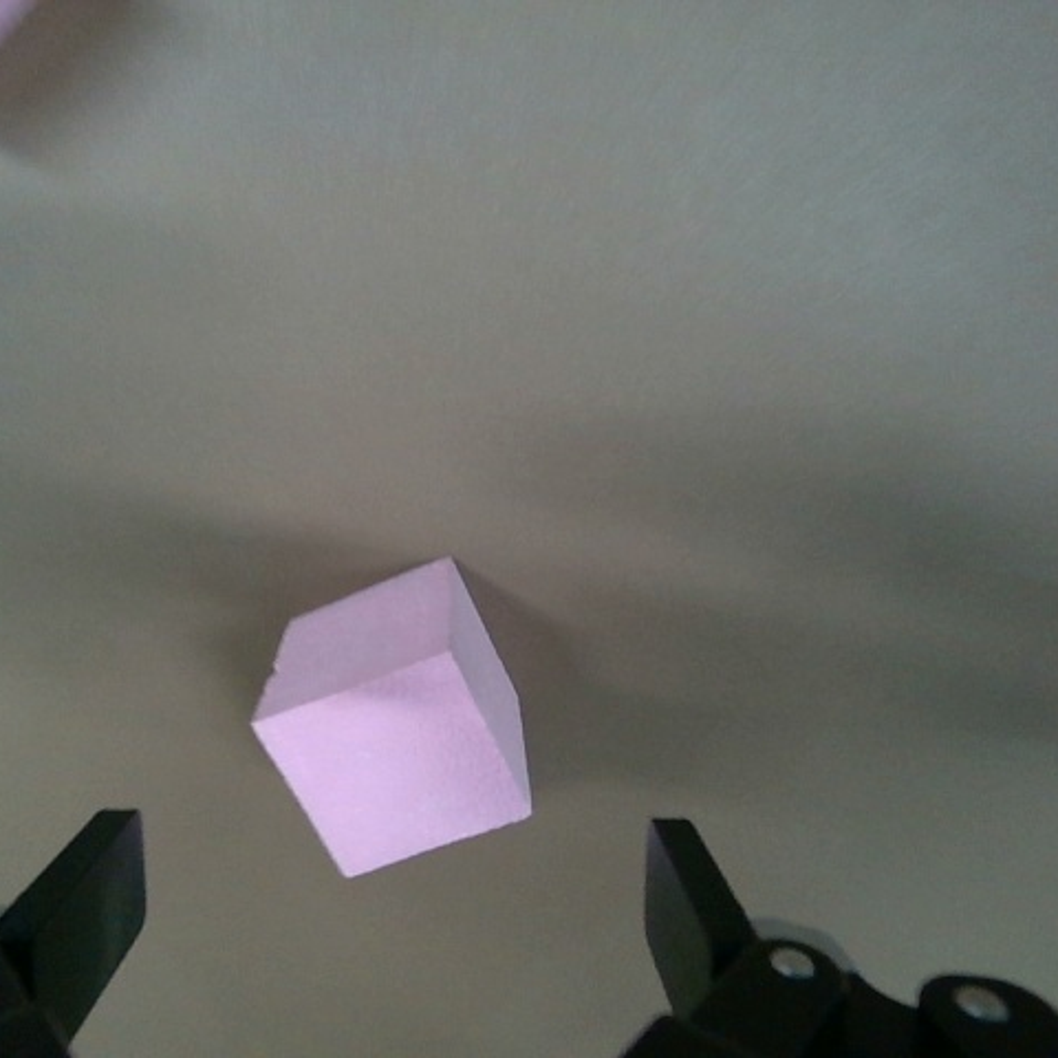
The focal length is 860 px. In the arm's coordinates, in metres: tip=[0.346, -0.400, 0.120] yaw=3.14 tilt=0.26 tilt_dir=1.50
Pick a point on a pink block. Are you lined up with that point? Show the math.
Pink block: at (386, 721)
Going straight down, the gripper lands at: (414, 686)
Gap right in the image ≈ -0.008 m
Gap up in the image ≈ -0.011 m
Image right, in the arm's axes = (cos(yaw), sin(yaw)) = (cos(3.14), sin(3.14)) = (-1.000, 0.002)
Image up, in the arm's axes = (-sin(yaw), cos(yaw)) = (-0.002, -1.000)
Move = gap right · image right + gap up · image up = -0.008 · (-1.000, 0.002) + (-0.011) · (-0.002, -1.000) = (0.008, 0.011) m
New position = tip + move = (0.346, -0.400) + (0.008, 0.011) = (0.354, -0.389) m
Distance to move = √(0.008² + 0.011²) = 0.014 m
Lined up (within 0.02 m)? 0.014 < 0.02, so yes
